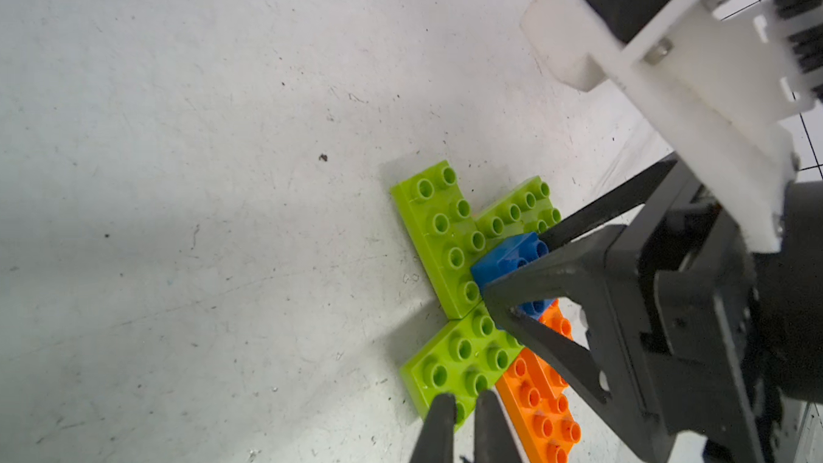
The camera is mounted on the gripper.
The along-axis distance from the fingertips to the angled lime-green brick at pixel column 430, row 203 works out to 9.9cm.
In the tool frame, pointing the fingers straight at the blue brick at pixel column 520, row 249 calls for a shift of 3.4cm right and 2.4cm down.
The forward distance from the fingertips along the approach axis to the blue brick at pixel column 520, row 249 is 8.9cm.
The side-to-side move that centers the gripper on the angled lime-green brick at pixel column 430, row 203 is 0.7cm left.
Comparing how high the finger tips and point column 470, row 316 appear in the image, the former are lower.
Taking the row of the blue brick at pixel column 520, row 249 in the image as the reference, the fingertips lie below it.
